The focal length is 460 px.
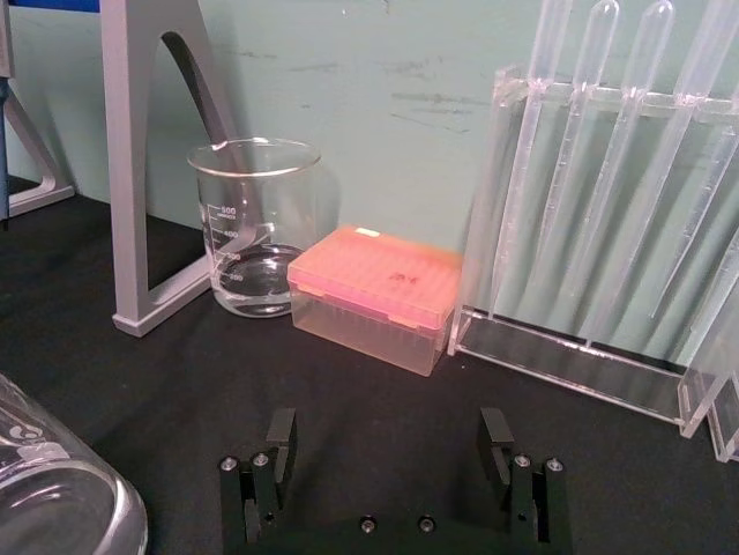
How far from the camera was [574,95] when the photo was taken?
24.8 centimetres

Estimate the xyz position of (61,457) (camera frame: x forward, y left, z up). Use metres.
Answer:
(0.198, 0.134, -0.079)

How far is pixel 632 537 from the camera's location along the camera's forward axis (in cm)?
21.4

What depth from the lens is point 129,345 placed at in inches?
12.61

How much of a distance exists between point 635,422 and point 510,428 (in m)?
0.079

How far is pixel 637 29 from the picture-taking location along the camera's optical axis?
251 millimetres

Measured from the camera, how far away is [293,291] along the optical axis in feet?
1.073

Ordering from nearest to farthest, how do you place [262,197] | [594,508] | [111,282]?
[594,508], [262,197], [111,282]

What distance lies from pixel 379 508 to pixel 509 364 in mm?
141

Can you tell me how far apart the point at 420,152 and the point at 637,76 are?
14.2cm

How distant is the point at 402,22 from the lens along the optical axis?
0.991 ft

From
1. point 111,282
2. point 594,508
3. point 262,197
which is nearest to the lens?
point 594,508

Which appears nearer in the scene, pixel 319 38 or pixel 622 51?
pixel 622 51

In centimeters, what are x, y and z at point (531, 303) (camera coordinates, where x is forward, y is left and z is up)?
(35.0, -12.7, -2.0)

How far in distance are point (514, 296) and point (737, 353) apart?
144 millimetres

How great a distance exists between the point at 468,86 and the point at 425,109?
1.32 inches

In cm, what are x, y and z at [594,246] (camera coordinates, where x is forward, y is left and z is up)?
(30.9, -15.6, 2.1)

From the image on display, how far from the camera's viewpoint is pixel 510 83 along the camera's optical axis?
24.0 centimetres

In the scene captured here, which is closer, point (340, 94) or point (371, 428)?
point (371, 428)

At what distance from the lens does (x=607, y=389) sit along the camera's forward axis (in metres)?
0.298

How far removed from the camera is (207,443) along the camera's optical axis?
0.828ft

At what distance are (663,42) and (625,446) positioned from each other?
0.225 metres

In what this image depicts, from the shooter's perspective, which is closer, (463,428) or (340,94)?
(463,428)
